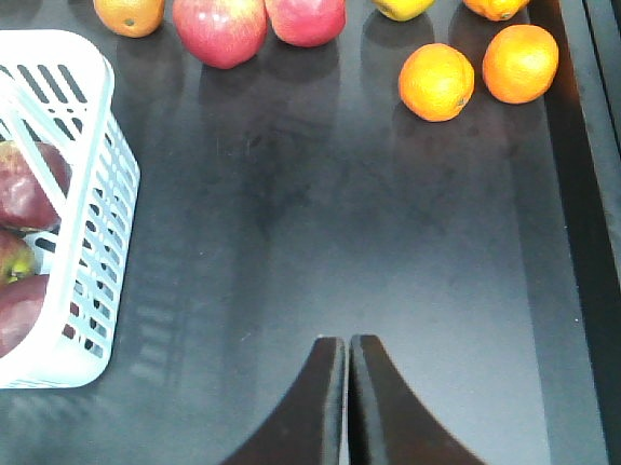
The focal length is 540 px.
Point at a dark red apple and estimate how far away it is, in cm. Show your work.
Pixel: (221, 31)
Opposite edges: (178, 34), (266, 34)
Size in the image = 266 - 178 = 88 px
Real size ≈ 8.7 cm
Distance = focal length × real size / size in the image = 540 × 8.7 / 88 = 53.4 cm
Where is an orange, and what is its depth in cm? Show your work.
Pixel: (437, 76)
Opposite edges: (405, 61), (467, 102)
Size in the image = √((467 - 405)² + (102 - 61)²) = 74 px
Real size ≈ 7.3 cm
Distance = focal length × real size / size in the image = 540 × 7.3 / 74 = 53.3 cm
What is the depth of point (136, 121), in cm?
56.1
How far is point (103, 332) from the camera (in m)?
0.447
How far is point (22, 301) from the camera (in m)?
0.400
